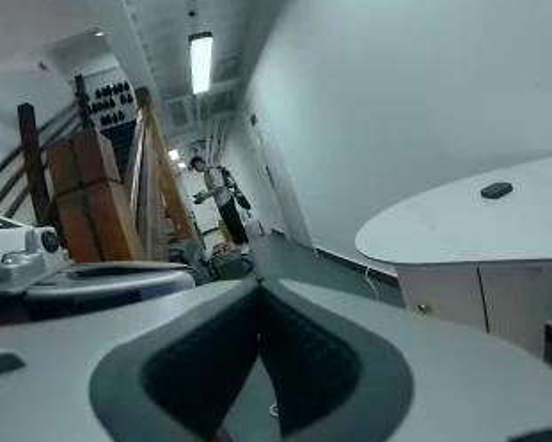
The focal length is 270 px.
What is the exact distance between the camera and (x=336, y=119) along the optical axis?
1732 millimetres

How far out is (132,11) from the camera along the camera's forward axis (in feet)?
5.171

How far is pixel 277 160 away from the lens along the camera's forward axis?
331.6 centimetres

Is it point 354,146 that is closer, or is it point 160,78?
point 354,146

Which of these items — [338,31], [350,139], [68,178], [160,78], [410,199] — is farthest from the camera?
[160,78]

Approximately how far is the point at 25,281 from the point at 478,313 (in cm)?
80.4

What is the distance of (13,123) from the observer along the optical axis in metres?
2.111

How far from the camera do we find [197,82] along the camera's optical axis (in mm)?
2741

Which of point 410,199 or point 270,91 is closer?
point 410,199

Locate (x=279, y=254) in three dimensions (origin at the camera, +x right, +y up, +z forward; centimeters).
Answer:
(5.0, -46.9, 378.9)

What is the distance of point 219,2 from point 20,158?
110.25 inches

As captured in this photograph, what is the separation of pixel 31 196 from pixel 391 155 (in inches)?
133.54

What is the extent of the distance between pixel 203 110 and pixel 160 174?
2071mm

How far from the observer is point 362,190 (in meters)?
1.816

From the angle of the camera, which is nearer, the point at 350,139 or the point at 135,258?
the point at 135,258

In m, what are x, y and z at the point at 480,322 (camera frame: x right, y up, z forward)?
(0.492, -0.273, 0.583)

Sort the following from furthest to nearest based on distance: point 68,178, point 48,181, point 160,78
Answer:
1. point 160,78
2. point 48,181
3. point 68,178

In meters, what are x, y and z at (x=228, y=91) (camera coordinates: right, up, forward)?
(-0.775, 2.066, 3.890)

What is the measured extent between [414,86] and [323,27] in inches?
30.09

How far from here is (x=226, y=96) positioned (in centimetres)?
403.3

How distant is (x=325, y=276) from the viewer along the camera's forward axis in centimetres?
268.5

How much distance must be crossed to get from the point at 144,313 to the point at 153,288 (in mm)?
86

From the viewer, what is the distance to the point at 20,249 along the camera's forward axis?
0.507ft
